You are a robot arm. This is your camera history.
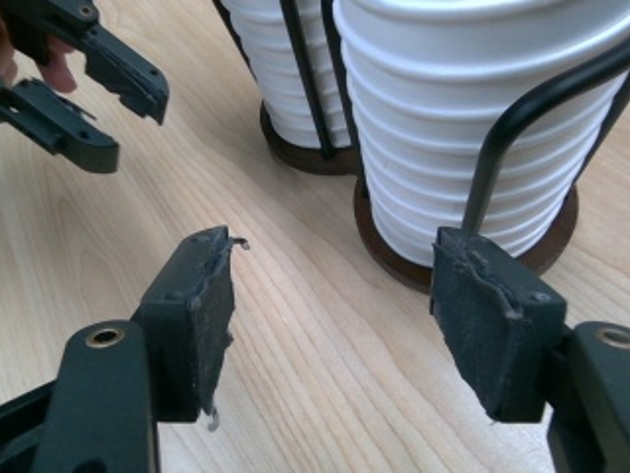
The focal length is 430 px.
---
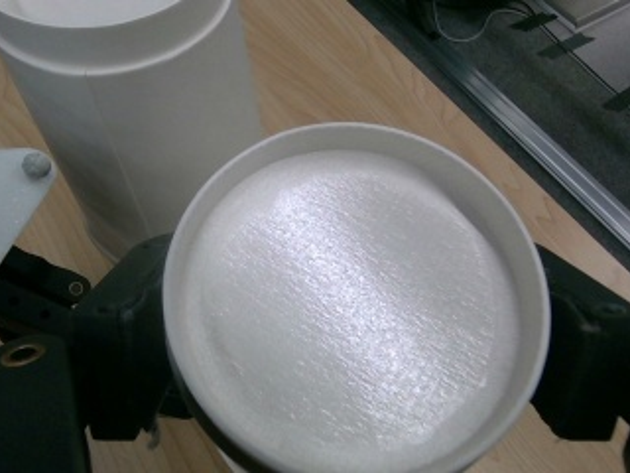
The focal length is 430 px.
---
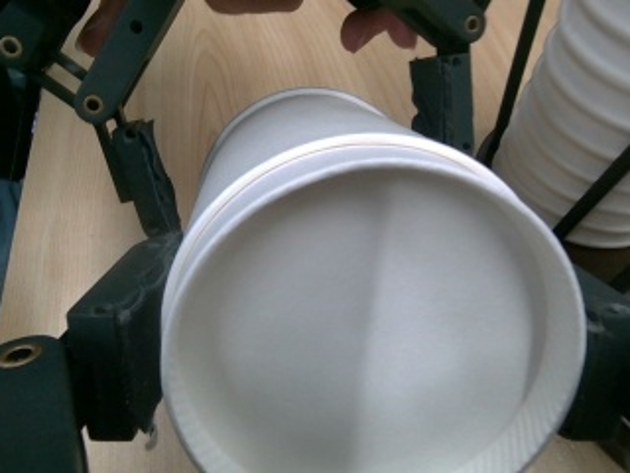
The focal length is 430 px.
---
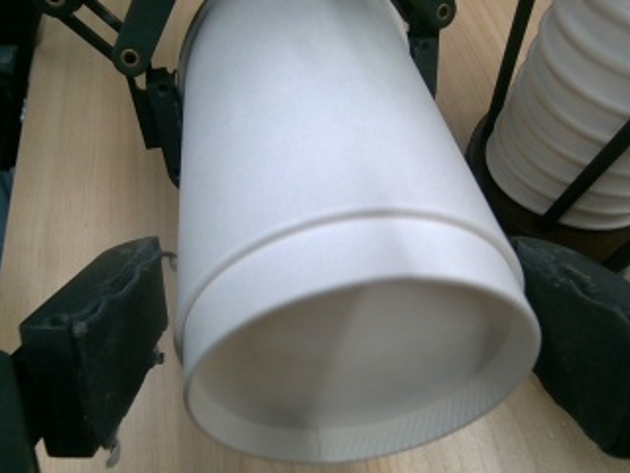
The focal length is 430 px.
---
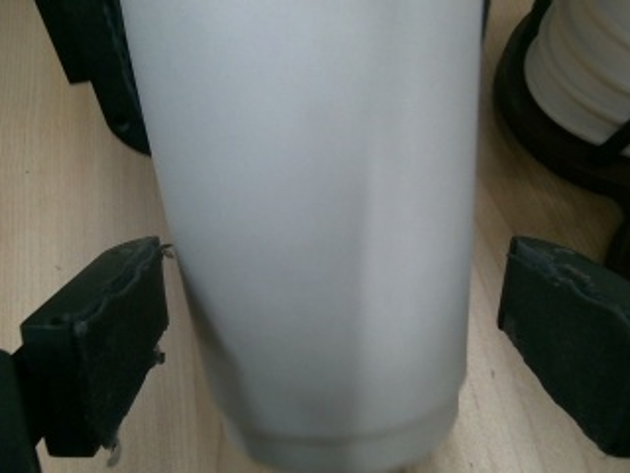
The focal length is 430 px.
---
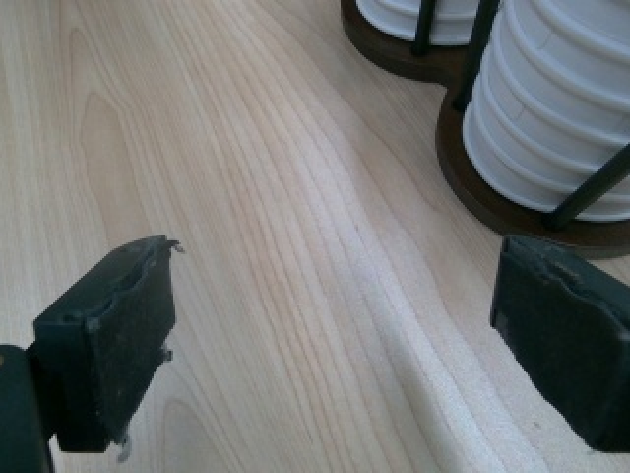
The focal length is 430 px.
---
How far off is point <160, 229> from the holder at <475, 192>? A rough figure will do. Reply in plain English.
Straight line: 5 inches.

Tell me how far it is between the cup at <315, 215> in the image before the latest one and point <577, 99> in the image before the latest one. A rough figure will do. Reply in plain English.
It comes to 6 inches.

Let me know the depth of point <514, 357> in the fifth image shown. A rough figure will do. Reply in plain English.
Maybe 6 inches.

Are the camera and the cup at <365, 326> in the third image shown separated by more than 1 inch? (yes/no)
yes

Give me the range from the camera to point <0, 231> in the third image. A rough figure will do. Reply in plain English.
10 inches.

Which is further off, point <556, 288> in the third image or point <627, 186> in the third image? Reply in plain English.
Point <627, 186> in the third image is further.

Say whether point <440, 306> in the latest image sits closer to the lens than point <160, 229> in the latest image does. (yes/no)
yes

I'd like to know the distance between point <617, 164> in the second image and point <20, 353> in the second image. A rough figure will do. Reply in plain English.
Close to 59 inches.

